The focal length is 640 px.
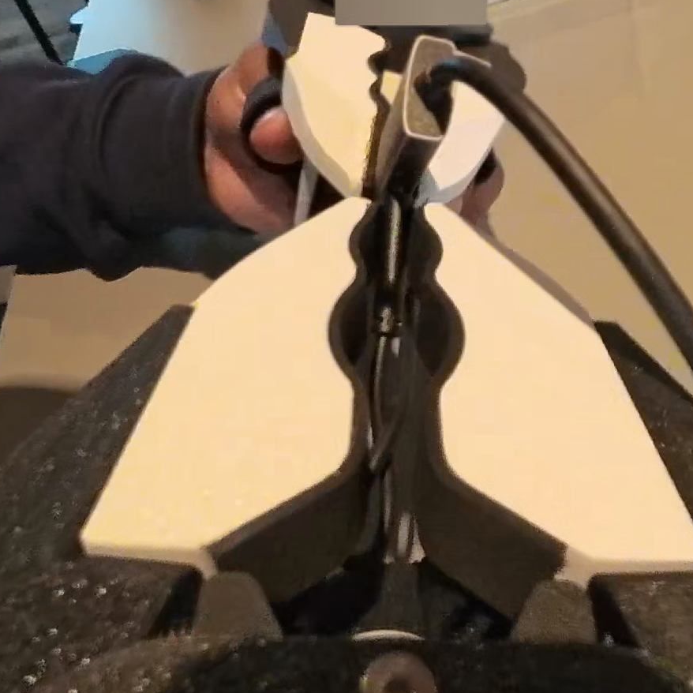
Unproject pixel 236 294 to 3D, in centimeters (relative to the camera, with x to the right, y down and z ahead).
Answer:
(-1.6, -0.9, 10.0)

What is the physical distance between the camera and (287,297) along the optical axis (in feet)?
0.325

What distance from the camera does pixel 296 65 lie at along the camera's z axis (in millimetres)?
171

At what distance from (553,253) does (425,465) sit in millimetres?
244

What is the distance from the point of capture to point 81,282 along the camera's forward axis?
37.2cm

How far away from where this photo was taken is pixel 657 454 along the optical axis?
2.97 inches

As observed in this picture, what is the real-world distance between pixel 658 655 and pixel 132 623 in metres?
0.047

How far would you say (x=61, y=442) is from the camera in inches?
3.12

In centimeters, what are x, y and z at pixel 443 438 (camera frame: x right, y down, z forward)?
(1.2, 1.0, 7.8)

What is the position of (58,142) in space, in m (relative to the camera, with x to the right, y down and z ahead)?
(-0.149, -0.109, 0.332)

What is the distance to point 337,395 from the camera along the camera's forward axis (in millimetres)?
84

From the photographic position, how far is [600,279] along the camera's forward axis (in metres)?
0.283

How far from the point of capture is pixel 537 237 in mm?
307

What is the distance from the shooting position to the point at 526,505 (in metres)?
0.071
